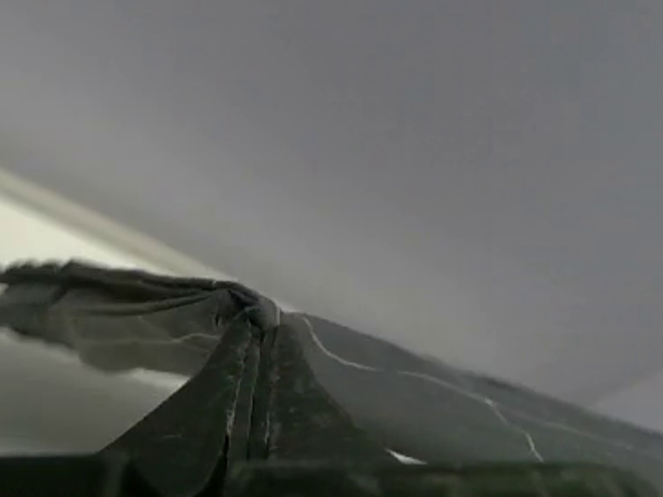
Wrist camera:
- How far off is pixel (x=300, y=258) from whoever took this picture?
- 71.2 cm.
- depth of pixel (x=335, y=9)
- About 52.4 cm.
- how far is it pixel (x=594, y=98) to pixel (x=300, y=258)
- Close to 30.5 cm.
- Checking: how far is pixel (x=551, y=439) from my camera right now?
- Roughly 29.3 cm.
